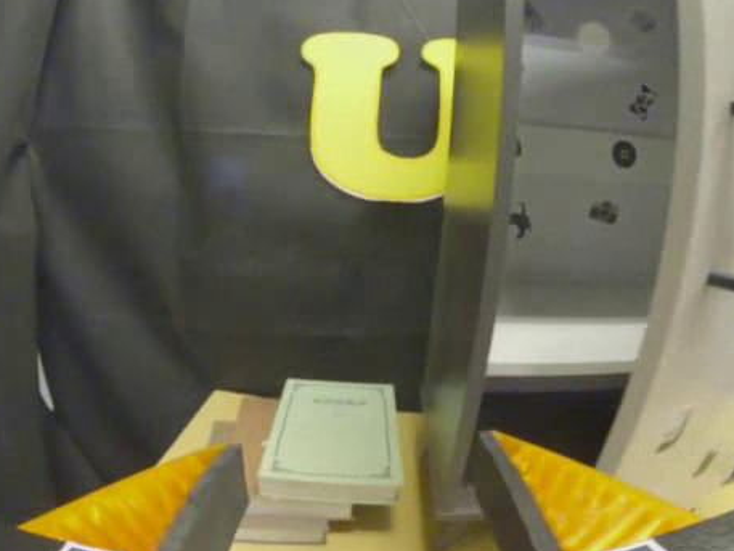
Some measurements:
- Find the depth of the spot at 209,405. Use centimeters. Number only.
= 90.9
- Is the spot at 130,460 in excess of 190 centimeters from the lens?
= no
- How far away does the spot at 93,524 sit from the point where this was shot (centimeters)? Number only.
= 9.7
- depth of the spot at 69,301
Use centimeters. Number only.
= 84.9
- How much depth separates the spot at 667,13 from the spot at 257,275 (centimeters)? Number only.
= 31.0
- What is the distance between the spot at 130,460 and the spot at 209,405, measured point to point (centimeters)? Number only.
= 30.6
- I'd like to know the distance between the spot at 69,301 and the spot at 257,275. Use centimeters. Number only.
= 36.9
